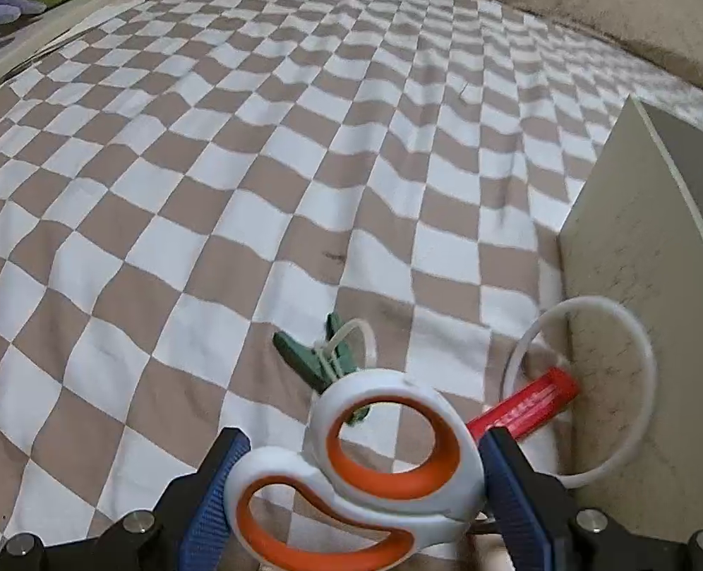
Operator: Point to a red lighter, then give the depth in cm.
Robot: (521, 409), 18.2 cm
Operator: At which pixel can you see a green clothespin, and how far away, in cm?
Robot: (320, 360), 18.7 cm
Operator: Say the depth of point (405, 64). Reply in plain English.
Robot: Approximately 40.0 cm.
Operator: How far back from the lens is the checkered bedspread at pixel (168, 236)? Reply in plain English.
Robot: The depth is 22.4 cm.
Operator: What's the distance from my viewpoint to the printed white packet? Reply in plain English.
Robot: I can't tell, because I don't see any printed white packet.
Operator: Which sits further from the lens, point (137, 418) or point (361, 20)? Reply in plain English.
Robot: Point (361, 20) is farther.
